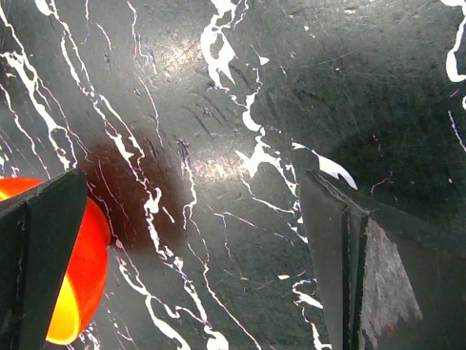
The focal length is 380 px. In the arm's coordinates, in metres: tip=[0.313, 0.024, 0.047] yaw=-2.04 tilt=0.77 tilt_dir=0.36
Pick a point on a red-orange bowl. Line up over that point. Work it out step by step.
Red-orange bowl: at (82, 289)
Spot straight below the gripper: (236, 146)
Offset right in the image ≈ -0.067 m
Offset up in the image ≈ -0.087 m
Image right, in the arm's axes = (cos(yaw), sin(yaw)) = (cos(-2.04), sin(-2.04)) = (-0.452, -0.892)
Image up, in the arm's axes = (-sin(yaw), cos(yaw)) = (0.892, -0.452)
Move = offset right × image right + offset up × image up = -0.067 × (-0.452, -0.892) + (-0.087) × (0.892, -0.452) = (-0.047, 0.099) m
Goal = tip + move = (0.313, 0.024) + (-0.047, 0.099) = (0.266, 0.123) m
Distance to move = √((-0.047)² + 0.099²) = 0.110 m
Lined up before the move (within 0.02 m)? 0.110 ≥ 0.02, so no
